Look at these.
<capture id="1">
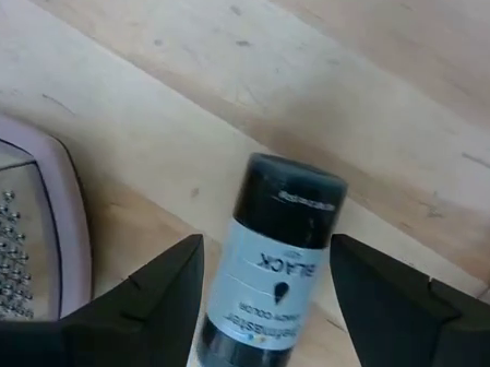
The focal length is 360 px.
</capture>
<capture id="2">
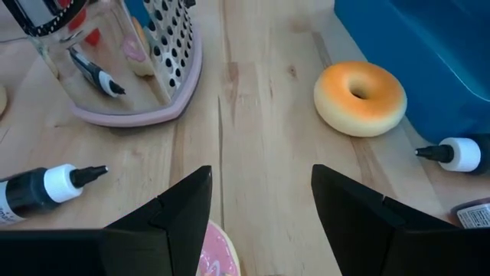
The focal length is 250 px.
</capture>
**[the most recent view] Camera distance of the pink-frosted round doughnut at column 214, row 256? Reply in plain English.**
The camera is 6.2 in from the pink-frosted round doughnut at column 214, row 256.

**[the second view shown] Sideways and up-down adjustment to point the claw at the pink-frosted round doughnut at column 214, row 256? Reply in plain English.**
1.1 in left and 2.8 in down to line up with the pink-frosted round doughnut at column 214, row 256.

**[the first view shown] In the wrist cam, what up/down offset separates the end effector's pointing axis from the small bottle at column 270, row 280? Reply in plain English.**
Offset is 0.3 in down.

